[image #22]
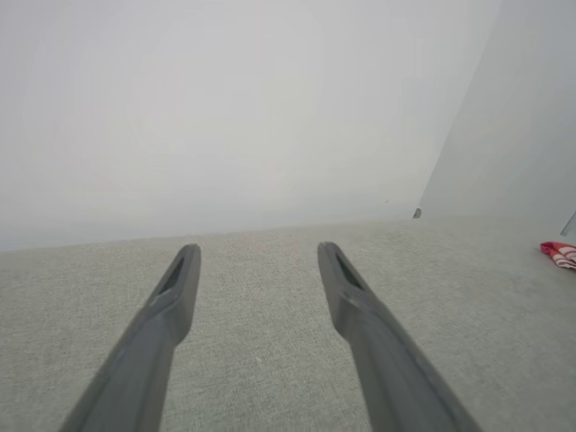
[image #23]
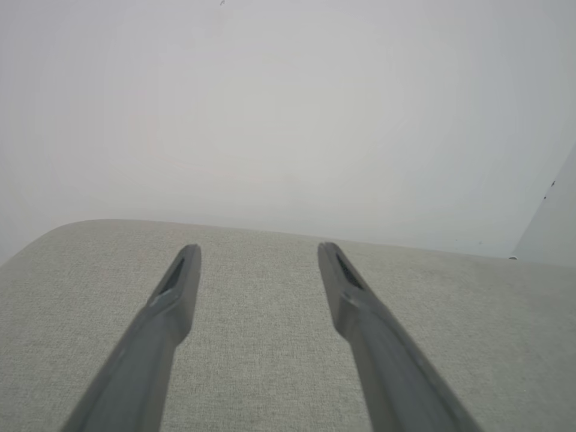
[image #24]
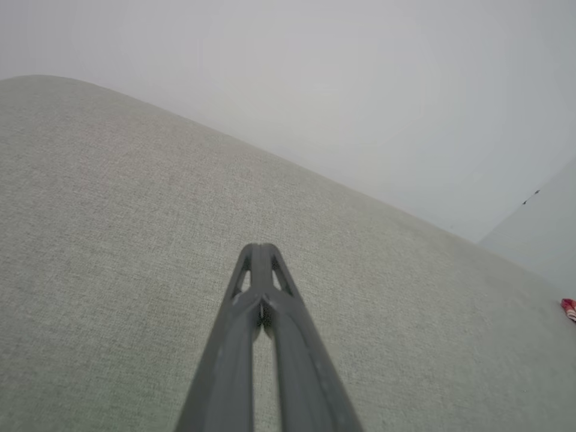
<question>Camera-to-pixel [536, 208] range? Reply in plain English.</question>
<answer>I'd say 78.6 cm.</answer>
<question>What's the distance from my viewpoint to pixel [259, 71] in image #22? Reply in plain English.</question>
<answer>Somewhere near 42.4 cm.</answer>
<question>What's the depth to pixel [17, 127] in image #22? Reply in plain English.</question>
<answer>33.2 cm, roughly.</answer>
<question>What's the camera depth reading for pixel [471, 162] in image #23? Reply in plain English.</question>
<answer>67.1 cm.</answer>
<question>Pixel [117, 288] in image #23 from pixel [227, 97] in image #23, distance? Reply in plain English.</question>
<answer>I'd say 38.4 cm.</answer>
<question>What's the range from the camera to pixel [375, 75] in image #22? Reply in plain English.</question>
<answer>About 50.7 cm.</answer>
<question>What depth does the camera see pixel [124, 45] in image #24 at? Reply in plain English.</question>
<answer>It's about 49.3 cm away.</answer>
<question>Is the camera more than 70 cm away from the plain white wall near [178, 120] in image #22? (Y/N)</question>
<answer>N</answer>
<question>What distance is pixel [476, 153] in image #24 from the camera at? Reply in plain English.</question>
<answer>Pixel [476, 153] in image #24 sits about 67.5 cm away.</answer>
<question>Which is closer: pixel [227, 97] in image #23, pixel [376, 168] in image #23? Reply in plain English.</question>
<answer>Pixel [227, 97] in image #23 is the nearer one.</answer>
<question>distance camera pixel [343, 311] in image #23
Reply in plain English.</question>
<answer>It's 8.1 cm away.</answer>
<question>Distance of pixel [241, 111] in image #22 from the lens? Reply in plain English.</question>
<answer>Roughly 44.7 cm.</answer>
